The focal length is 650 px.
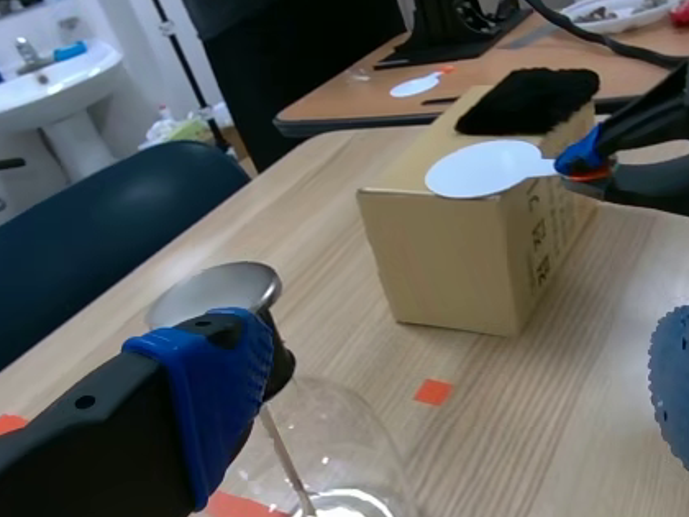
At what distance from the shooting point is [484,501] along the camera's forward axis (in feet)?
0.996

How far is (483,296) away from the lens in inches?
15.57

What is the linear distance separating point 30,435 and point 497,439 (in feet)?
0.963

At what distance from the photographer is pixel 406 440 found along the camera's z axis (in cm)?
35.6

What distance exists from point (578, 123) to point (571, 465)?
244mm

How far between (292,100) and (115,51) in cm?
140.4

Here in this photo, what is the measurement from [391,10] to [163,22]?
2.968 feet

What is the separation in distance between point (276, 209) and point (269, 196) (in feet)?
0.145

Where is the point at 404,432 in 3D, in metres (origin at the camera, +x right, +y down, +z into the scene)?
(0.034, 0.100, 0.362)

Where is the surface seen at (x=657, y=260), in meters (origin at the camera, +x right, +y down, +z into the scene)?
(0.215, 0.001, 0.425)

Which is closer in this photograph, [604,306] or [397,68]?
[604,306]

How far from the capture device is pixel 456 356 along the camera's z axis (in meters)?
0.404

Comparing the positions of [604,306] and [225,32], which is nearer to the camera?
[604,306]

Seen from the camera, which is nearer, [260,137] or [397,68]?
[397,68]

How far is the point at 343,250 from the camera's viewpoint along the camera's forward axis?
0.573 meters

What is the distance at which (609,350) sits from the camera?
365 millimetres

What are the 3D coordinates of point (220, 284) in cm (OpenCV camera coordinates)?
(-4.5, 1.0, 24.1)

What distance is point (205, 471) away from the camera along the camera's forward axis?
0.106m

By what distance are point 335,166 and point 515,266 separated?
15.66 inches

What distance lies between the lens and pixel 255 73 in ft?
4.080

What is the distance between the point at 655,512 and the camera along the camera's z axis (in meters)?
0.269

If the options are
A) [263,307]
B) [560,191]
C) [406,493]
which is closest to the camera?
[263,307]

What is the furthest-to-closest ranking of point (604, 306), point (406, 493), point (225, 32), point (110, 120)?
point (110, 120)
point (225, 32)
point (604, 306)
point (406, 493)
